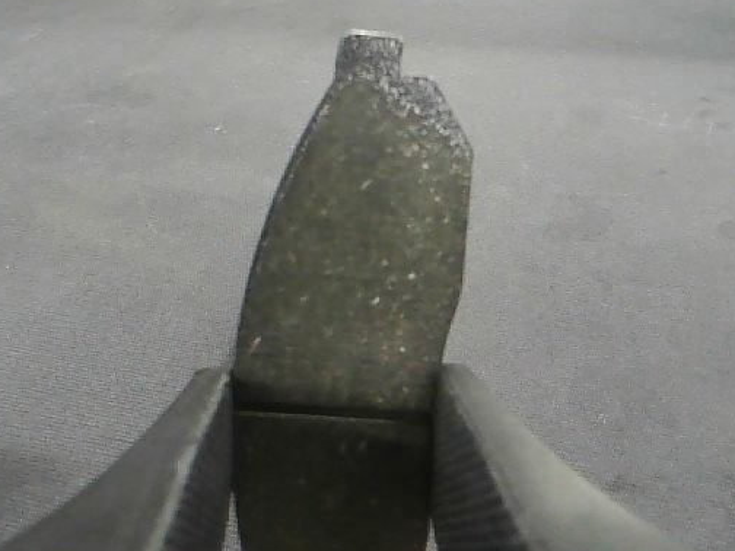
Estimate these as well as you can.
Prompt: Camera-to-surface at x=668, y=295 range in m?
Response: approximately 0.478 m

Prompt: Depth check: is the surface at x=350, y=365 in front of the surface at x=705, y=534 from the camera's point of view? Reply YES or NO.
Response: YES

Prompt: Roughly how far is the surface at x=705, y=534 from the surface at x=690, y=21 in the actual scene in m?
Response: approximately 0.674 m

Prompt: What's farther from the viewpoint: the surface at x=108, y=255 or the surface at x=333, y=155?
Response: the surface at x=108, y=255

Prompt: Can you tell me which is farther away, the surface at x=244, y=449 or the surface at x=690, y=21?
Response: the surface at x=690, y=21

